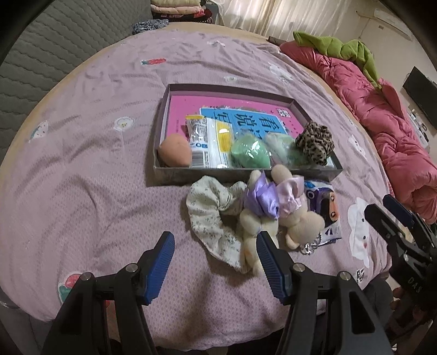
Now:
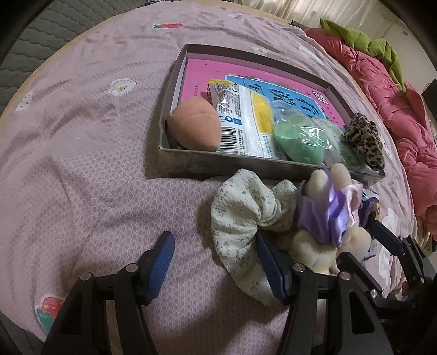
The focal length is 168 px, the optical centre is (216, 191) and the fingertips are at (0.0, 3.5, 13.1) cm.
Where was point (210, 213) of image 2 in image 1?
[186, 203]
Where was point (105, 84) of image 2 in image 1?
[111, 121]
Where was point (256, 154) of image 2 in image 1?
[216, 166]
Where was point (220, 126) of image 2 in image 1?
[191, 152]
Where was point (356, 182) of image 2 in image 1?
[297, 176]
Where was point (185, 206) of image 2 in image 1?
[172, 201]
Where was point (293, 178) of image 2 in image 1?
[244, 179]
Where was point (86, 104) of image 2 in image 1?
[97, 137]
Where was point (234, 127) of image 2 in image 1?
[202, 150]
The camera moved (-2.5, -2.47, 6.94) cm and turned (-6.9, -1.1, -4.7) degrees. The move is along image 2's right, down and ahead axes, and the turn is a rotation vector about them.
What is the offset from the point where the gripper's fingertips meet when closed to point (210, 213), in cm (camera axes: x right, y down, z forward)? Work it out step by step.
In image 1: (186, 203)
Lens distortion: small
Without the rotation = (186, 203) rotated by (6.9, 1.1, 4.7) degrees = (189, 180)
Shift in y = 180 − 213 = -33 px
Pixels from centre = 180 − 191 = -11 px
Depth = (focal length × move down − pixels from centre × move ahead) / shift = (168 × (-2.47) − (-11) × 6.94) / (-33) = (-414.96 − (-76.34)) / (-33) = -338.62 / (-33) = 10.3 cm
Right of the camera = (x − centre x) × depth / focal length = (210 − 216) × 10.3 / 168 = -0.4 cm
Down from the camera = (y − centre y) × depth / focal length = (213 − 191) × 10.3 / 168 = 1.3 cm
From the fingertips = (right, down, depth) − fingertips = (-0.4, 1.3, 10.3) − (0.0, 3.5, 13.1) = (-0.4, -2.2, -2.8) cm
Between the fingers? no
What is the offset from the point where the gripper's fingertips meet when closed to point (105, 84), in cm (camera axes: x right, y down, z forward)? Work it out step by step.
In image 1: (111, 121)
Lens distortion: too large to triangulate
Estimated depth ≈ 15.0 cm
Right of the camera ≈ -14.5 cm
Down from the camera ≈ -14.0 cm
From the fingertips = (right, down, depth) − fingertips = (-14.5, -14.0, 15.0) − (0.0, 3.5, 13.1) = (-14.5, -17.5, 1.9) cm
Between the fingers? no
